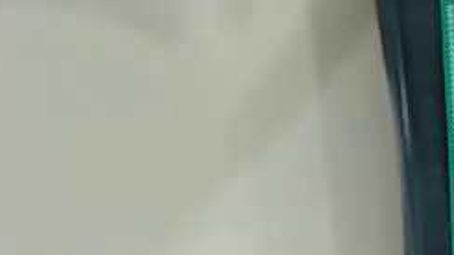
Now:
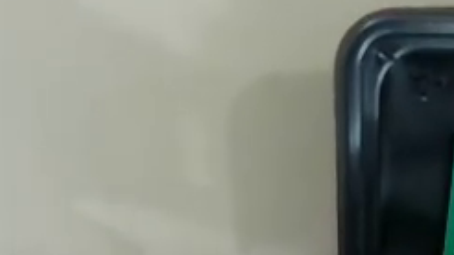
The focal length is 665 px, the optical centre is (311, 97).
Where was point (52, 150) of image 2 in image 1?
[190, 32]
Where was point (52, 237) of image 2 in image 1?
[191, 94]
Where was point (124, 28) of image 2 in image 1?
out of view
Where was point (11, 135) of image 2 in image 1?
[162, 26]
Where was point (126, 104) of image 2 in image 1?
out of view
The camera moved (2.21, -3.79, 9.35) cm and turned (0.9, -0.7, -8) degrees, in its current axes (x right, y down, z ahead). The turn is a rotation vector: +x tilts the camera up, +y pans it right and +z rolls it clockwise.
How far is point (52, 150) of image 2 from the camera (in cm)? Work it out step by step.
Same point in image 1: (190, 32)
Lens distortion: too large to triangulate
Depth ≈ 14.6 cm
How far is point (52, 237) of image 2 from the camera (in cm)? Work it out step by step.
Same point in image 1: (191, 94)
Lens distortion: too large to triangulate
Depth ≈ 15.3 cm
